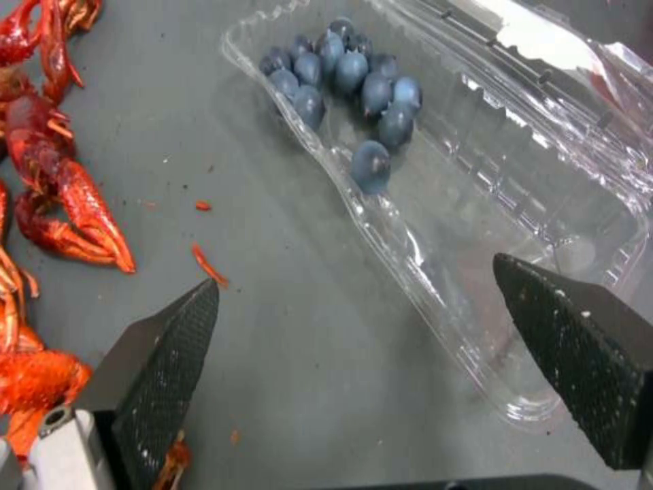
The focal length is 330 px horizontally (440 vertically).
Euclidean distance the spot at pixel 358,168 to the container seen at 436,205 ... 43 millimetres.
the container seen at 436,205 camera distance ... 172 millimetres.
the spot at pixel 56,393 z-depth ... 123 millimetres.
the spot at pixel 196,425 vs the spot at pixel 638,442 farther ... The spot at pixel 196,425.
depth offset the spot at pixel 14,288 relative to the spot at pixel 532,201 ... -35 millimetres.
